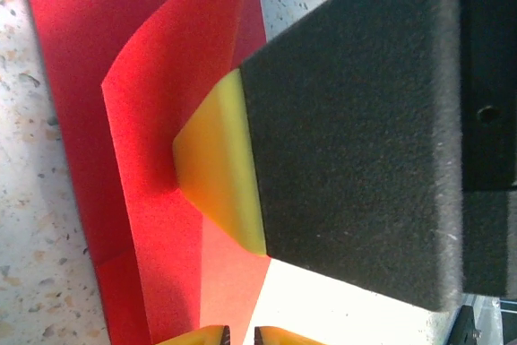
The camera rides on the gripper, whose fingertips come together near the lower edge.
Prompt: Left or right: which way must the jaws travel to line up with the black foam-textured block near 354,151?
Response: From what I can see, right.

